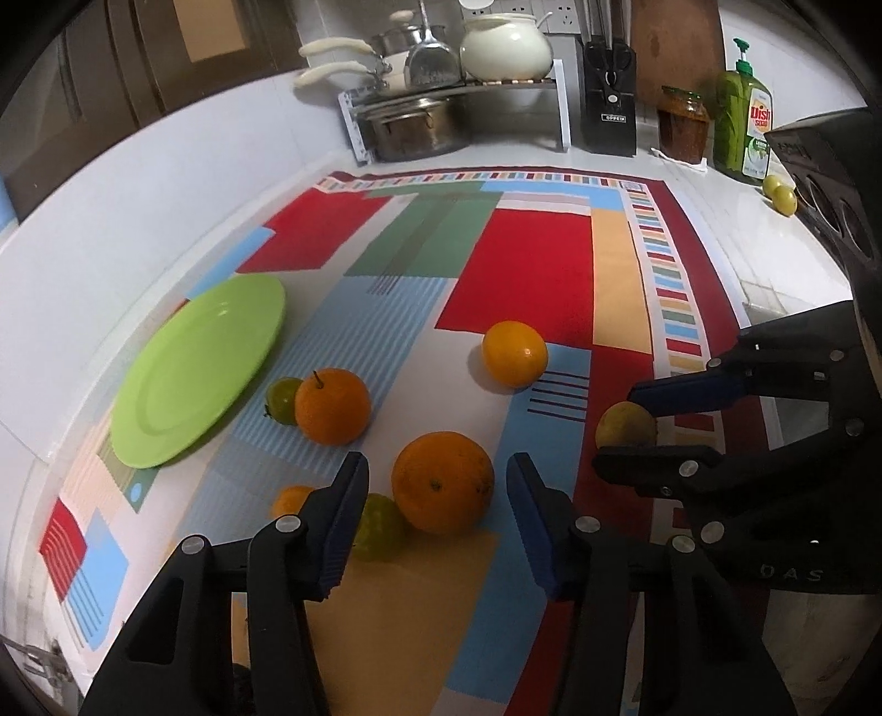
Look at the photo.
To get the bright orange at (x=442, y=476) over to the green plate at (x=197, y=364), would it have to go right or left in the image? left
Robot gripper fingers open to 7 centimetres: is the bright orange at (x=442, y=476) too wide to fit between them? no
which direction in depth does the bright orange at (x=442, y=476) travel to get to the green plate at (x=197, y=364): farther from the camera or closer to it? farther
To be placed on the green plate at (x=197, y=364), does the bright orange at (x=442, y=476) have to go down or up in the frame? up
